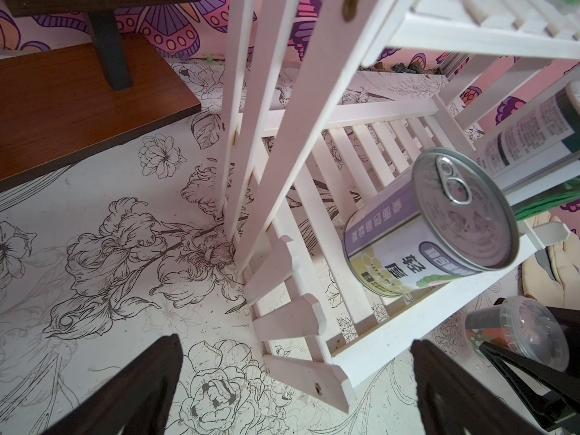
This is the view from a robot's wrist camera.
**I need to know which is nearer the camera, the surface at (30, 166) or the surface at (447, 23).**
surface at (447, 23)

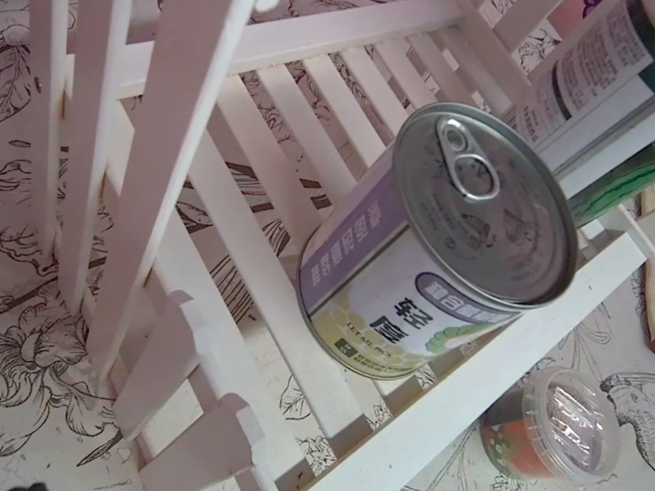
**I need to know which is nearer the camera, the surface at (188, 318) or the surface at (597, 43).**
surface at (188, 318)

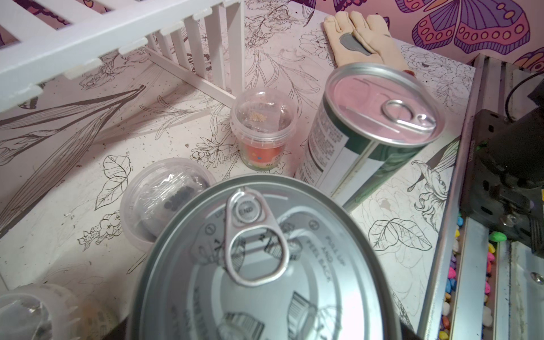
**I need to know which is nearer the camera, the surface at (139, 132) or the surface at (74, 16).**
surface at (74, 16)

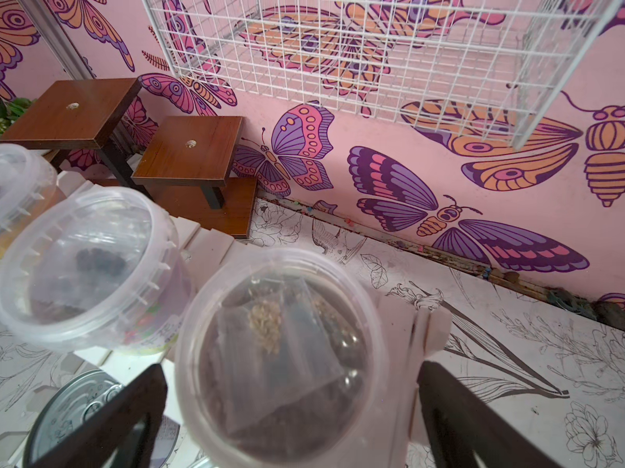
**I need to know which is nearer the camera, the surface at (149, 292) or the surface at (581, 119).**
surface at (149, 292)

